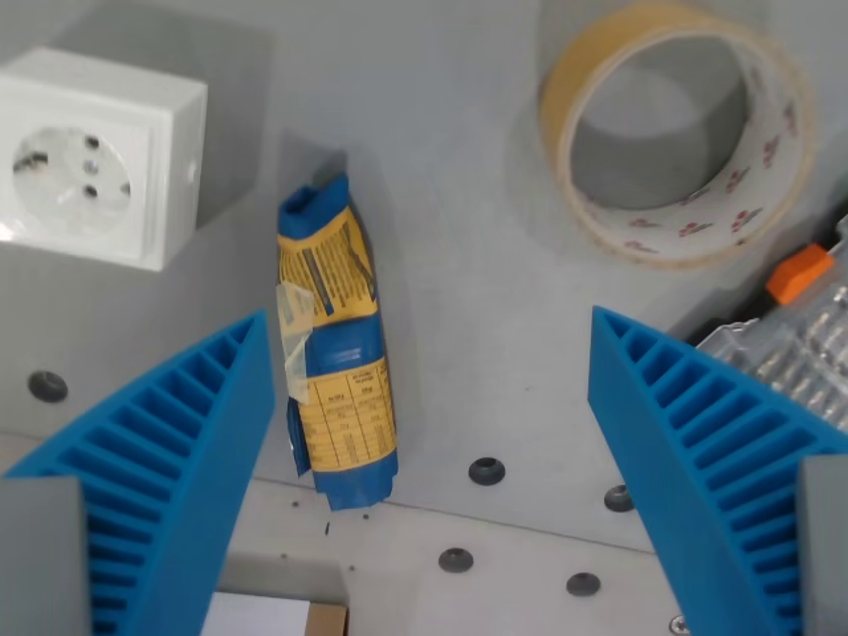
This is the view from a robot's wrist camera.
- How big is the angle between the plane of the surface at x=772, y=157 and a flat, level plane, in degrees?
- 88 degrees
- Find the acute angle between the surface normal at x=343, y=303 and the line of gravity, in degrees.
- 24 degrees
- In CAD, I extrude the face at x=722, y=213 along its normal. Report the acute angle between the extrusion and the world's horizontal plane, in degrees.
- 1 degree
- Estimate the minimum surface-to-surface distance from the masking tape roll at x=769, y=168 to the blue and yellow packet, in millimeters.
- 76 millimeters
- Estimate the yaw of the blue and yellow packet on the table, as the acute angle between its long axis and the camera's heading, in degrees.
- 5 degrees
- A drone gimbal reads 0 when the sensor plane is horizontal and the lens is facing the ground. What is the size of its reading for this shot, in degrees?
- 27 degrees
